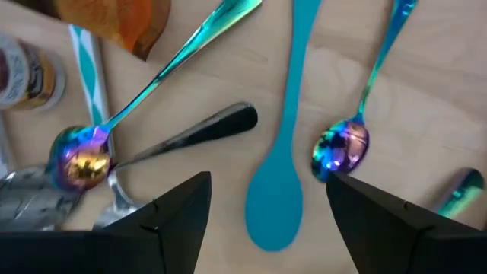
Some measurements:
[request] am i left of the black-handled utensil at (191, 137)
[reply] nope
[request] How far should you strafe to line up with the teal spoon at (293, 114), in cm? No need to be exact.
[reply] 2 cm right
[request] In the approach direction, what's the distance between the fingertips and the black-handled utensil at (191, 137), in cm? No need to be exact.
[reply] ~5 cm
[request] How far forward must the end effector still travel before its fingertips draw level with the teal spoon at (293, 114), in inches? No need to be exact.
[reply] ~2 in
